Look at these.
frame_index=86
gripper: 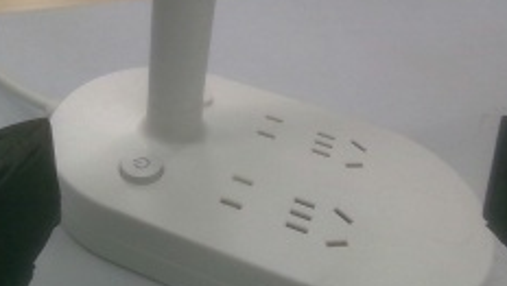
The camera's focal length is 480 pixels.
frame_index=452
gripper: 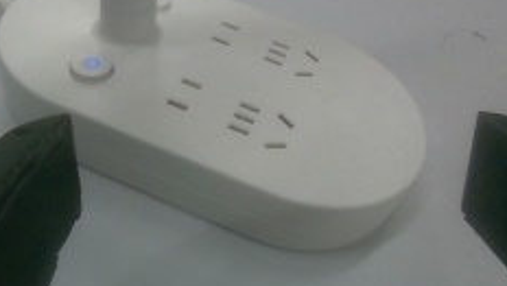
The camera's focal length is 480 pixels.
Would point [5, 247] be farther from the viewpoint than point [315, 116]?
No.
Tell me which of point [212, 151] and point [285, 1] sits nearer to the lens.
Point [212, 151].
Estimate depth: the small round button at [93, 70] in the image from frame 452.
0.169 m.
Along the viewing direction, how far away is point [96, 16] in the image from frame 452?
0.194 m.
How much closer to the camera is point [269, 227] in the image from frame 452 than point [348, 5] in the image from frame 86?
0.243 m.
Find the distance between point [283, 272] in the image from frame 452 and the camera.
0.172 m.
